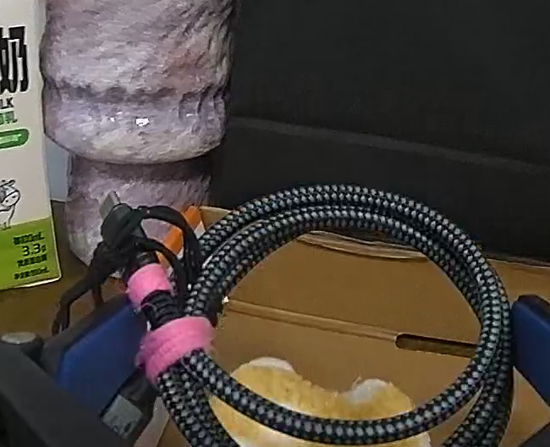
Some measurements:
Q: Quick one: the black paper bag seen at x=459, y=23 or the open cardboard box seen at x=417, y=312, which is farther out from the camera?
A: I'd go with the open cardboard box.
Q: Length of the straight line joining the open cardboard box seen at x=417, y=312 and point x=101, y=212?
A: Looks like 21.1 cm.
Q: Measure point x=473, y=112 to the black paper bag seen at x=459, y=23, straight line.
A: Around 5.1 cm.
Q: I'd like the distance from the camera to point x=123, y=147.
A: Point x=123, y=147 sits about 35.8 cm away.
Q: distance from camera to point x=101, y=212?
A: 40.2 cm, roughly.
